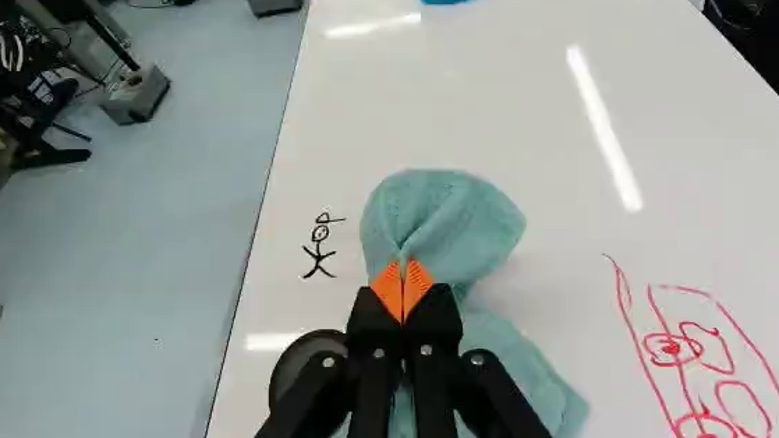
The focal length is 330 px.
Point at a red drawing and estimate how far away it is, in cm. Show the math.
Position in the image: (714, 382)
Endpoints: (655, 394), (762, 355)
Size in pixels = sqrt((762 - 655)^2 + (394 - 355)^2) = 114 px
True size ≈ 8.1 cm
Distance = focal length * true size / size in pixels = 330 * 8.1 / 114 = 23.4 cm
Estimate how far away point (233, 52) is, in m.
2.19
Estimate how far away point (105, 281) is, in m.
1.38
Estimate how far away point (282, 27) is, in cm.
223.4
